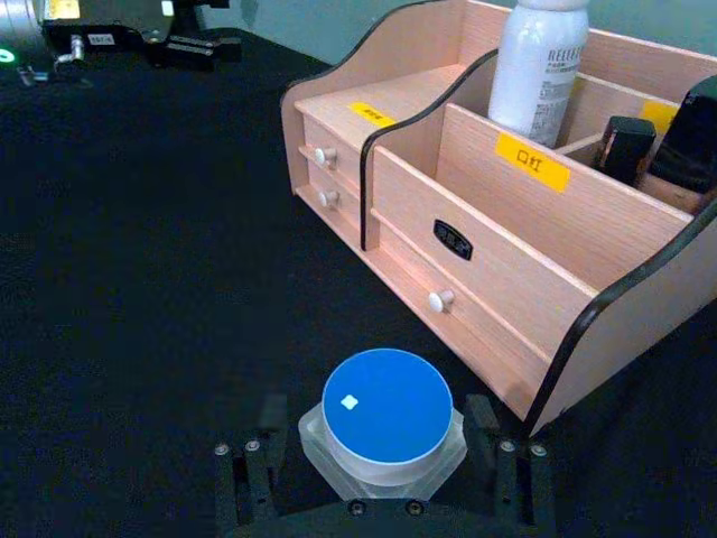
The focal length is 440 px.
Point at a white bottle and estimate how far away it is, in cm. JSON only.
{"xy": [542, 67], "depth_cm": 23.4}
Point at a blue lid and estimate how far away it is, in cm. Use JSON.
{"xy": [388, 409], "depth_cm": 17.2}
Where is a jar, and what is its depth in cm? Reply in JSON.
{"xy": [379, 454], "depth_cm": 15.9}
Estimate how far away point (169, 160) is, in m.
0.451
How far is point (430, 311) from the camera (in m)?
0.281
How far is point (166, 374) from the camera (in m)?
0.260
